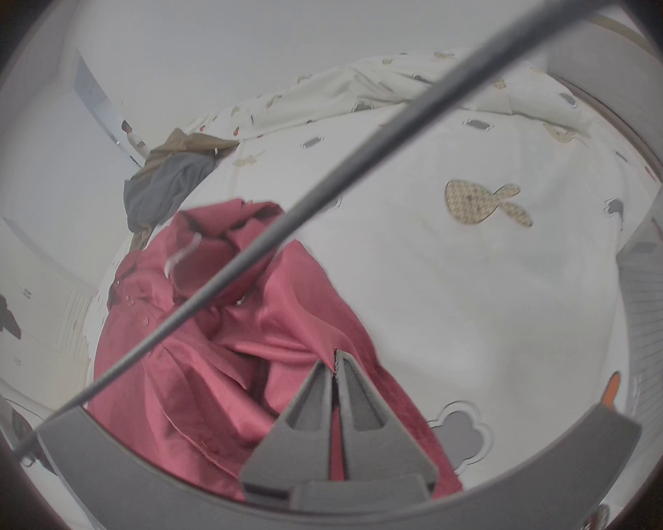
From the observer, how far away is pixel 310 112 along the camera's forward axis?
389mm

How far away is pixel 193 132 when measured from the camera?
85.1 cm

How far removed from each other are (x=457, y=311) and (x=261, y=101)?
2.701 feet

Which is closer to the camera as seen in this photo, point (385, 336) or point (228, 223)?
point (385, 336)

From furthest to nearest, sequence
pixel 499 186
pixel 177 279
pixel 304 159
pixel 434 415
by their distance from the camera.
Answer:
pixel 304 159 → pixel 499 186 → pixel 177 279 → pixel 434 415

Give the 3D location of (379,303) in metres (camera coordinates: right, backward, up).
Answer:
(0.034, -0.129, -0.027)

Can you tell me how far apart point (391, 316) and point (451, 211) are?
10.4 cm

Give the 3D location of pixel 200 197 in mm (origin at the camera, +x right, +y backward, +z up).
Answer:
(-312, -381, 157)

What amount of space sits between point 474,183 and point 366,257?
134mm

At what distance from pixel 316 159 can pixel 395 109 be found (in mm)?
209

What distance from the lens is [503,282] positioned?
0.101m

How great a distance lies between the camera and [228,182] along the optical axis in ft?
1.180

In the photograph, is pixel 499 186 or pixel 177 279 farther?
pixel 499 186

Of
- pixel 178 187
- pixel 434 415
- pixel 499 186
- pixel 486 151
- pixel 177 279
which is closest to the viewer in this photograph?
pixel 434 415

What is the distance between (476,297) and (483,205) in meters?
0.088

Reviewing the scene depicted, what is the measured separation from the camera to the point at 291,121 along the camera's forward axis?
0.429 meters

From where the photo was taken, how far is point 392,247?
0.147 metres

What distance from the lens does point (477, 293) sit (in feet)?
0.347

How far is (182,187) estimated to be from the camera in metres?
0.401

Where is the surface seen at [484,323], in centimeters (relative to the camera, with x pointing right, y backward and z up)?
(9.6, -9.6, -3.7)

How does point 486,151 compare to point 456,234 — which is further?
point 486,151

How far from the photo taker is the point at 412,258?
0.136 m

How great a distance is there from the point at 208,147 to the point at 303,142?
0.377m
